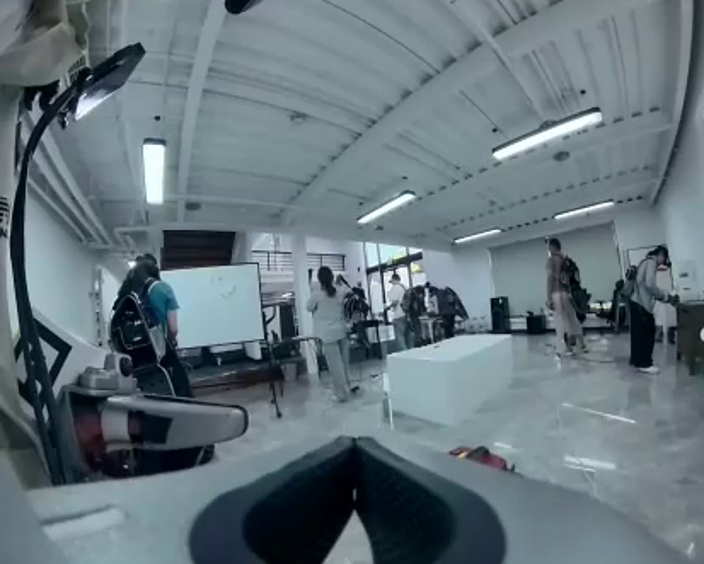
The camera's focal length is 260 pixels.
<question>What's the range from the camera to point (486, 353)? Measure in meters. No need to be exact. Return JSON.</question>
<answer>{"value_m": 2.3}</answer>
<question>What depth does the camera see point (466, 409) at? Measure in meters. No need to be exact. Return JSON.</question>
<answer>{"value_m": 2.0}</answer>
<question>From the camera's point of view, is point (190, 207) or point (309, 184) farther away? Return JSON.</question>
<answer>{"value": "point (309, 184)"}</answer>
